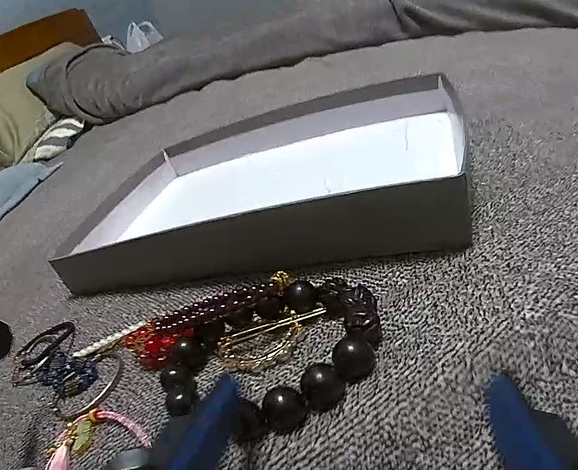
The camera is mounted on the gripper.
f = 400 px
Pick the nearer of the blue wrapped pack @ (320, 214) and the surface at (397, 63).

no blue wrapped pack in this image

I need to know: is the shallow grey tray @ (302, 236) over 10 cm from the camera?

yes

